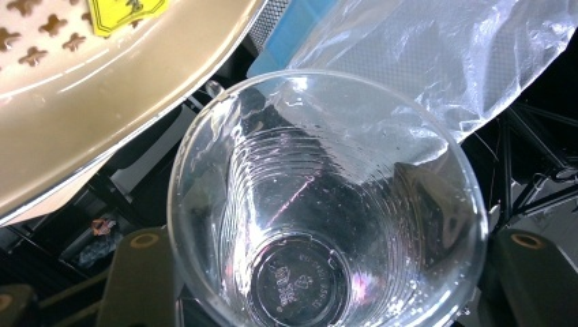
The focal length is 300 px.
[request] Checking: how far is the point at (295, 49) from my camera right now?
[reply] ~0.219 m
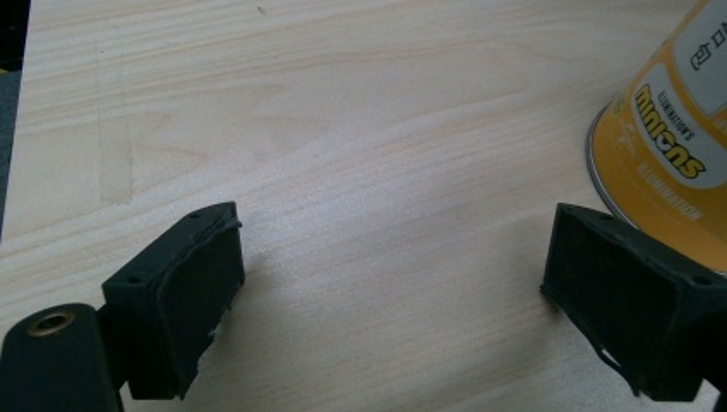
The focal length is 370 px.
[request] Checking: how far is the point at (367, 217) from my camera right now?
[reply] ~0.112 m
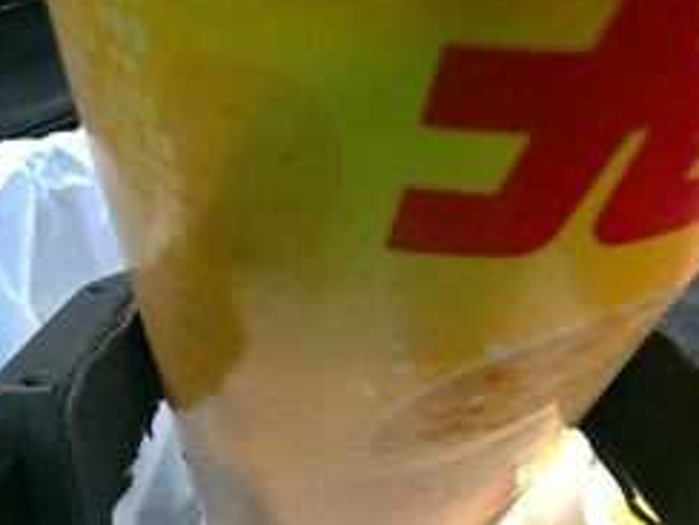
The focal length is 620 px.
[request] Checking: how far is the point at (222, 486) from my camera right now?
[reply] ~0.084 m
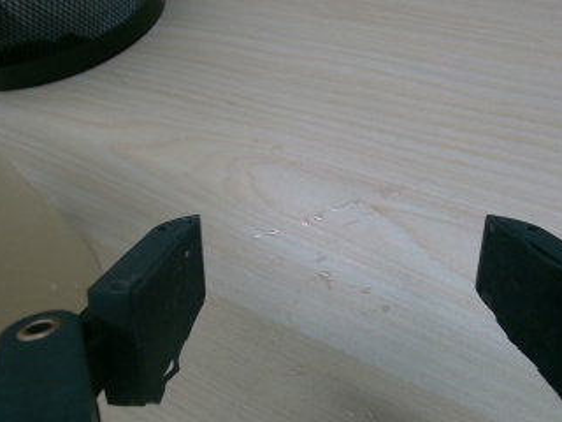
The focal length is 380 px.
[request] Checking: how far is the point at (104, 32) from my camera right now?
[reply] ~0.277 m
